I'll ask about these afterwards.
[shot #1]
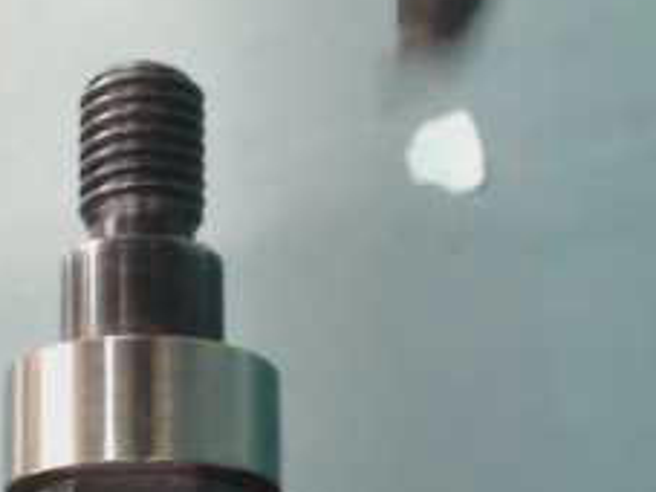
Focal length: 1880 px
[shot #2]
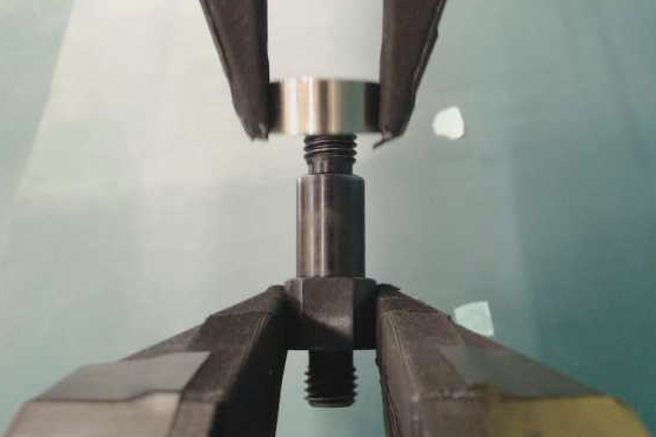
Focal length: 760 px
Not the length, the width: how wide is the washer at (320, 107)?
about 1.1 cm
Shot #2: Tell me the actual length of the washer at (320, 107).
about 2.2 cm
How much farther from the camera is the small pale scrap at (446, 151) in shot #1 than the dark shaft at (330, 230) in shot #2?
12.9 cm
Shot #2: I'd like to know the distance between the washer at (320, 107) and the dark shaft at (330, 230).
about 2.5 cm
